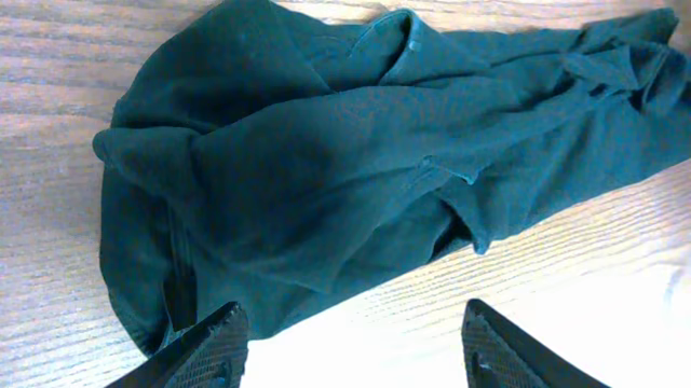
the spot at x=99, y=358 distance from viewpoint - 160 mm
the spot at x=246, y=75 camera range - 189 mm
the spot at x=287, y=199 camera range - 162 mm
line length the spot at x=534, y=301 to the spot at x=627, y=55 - 231 mm
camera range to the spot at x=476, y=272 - 240 mm
